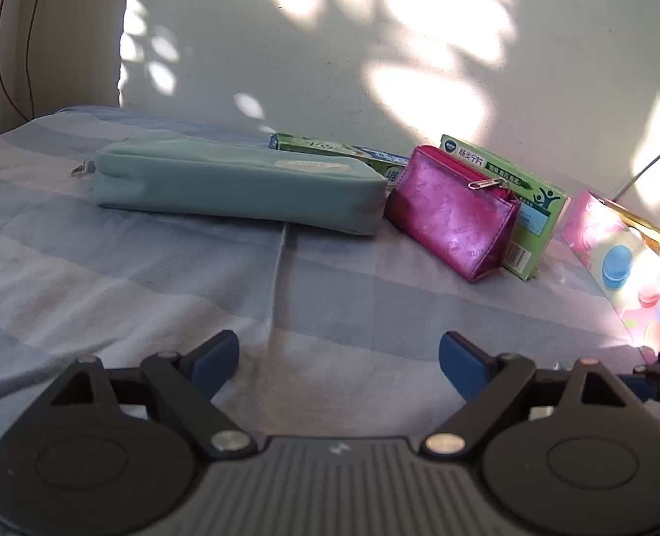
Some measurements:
Looking through the camera, the spot at (173,88) is about 0.399 m away.
The segment joining the spot at (173,88) and the spot at (549,358) has a length of 0.494 m.
In camera coordinates, the spot at (539,17) has a depth of 0.301 m.
